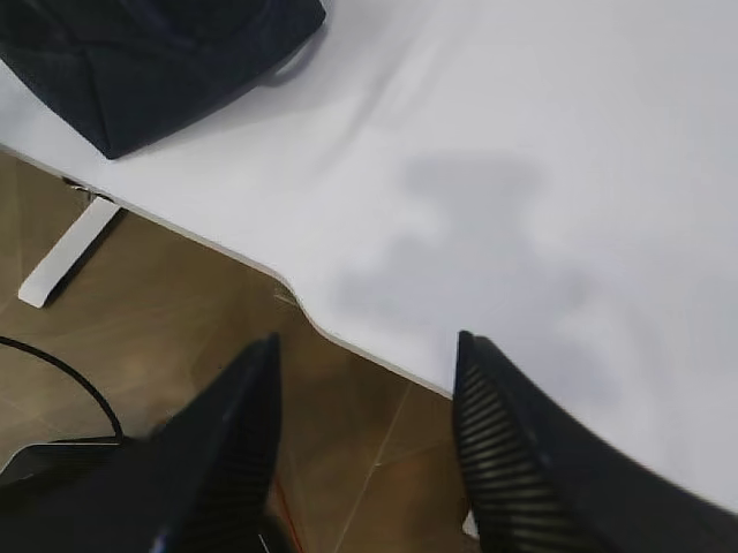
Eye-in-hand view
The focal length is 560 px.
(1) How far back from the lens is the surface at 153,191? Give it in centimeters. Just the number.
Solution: 43.6
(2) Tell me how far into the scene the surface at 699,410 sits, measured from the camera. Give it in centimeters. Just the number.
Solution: 37.6
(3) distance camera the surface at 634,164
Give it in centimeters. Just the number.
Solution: 46.4
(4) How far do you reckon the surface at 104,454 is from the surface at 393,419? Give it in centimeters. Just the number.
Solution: 53.5
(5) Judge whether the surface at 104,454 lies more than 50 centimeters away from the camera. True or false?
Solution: True.
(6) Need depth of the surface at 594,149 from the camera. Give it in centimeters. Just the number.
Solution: 46.9
